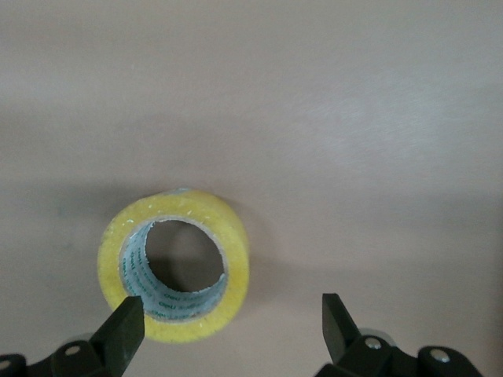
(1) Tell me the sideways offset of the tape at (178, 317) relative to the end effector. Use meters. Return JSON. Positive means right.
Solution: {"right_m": -0.045}
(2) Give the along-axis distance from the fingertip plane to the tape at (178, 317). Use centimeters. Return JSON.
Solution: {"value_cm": 6.1}
